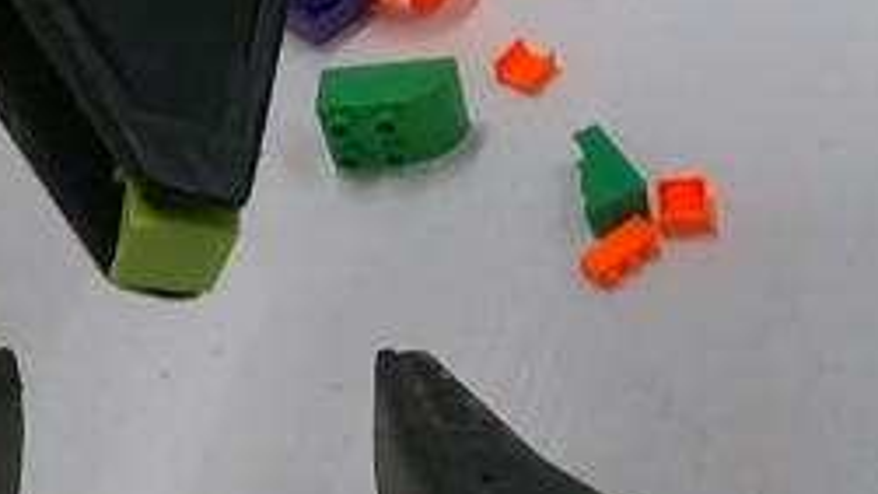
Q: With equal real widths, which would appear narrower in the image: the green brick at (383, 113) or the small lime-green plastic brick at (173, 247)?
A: the green brick
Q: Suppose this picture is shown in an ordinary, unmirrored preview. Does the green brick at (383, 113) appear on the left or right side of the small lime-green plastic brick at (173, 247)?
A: right
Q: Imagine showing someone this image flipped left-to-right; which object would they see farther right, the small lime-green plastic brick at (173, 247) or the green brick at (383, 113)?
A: the small lime-green plastic brick
